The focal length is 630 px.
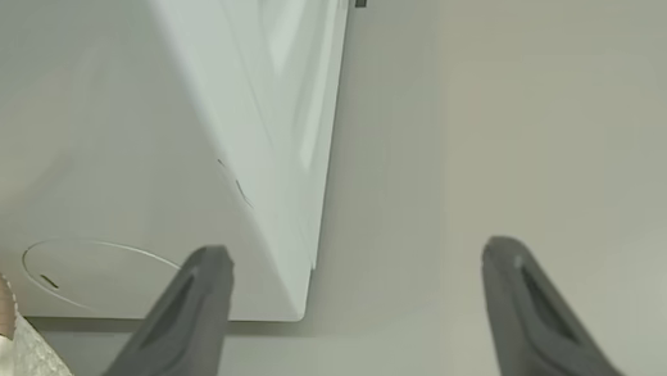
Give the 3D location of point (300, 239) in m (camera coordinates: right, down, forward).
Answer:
(-0.021, 0.033, 0.410)

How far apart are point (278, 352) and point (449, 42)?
0.328 metres

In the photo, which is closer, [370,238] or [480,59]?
[370,238]

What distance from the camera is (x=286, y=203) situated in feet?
1.245

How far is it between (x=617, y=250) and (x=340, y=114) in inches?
9.99

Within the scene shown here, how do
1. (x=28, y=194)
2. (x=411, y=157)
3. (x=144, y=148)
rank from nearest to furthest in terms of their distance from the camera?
1. (x=144, y=148)
2. (x=28, y=194)
3. (x=411, y=157)

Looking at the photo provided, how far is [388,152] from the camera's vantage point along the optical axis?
21.02 inches

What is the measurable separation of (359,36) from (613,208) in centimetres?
28.9

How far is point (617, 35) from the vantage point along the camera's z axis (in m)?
0.572

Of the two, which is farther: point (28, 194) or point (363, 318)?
point (363, 318)

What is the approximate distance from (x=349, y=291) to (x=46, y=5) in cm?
30.2

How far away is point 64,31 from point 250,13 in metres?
0.102

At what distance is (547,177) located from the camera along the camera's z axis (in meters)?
0.496

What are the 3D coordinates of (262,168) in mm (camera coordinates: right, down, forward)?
(-37, -10, 332)

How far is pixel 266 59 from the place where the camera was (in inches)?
13.00

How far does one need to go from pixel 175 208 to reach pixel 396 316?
0.635ft

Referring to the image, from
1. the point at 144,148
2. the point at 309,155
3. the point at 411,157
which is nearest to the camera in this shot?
the point at 144,148

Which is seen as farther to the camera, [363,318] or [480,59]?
[480,59]

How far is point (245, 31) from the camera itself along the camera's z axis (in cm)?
30.0

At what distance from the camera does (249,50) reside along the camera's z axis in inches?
11.99

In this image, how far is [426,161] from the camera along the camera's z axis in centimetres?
52.3

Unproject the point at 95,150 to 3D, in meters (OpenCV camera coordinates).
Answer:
(-0.105, -0.017, 0.286)

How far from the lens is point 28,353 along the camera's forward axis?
34.6 centimetres
